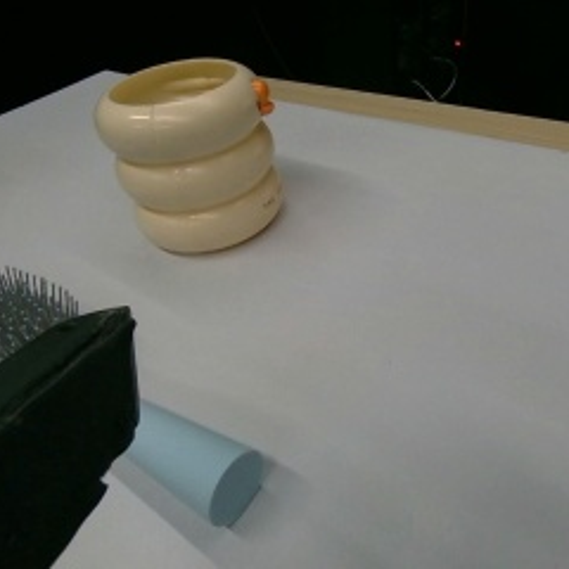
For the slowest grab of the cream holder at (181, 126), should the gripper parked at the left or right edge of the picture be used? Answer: right
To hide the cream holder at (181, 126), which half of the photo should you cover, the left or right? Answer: left
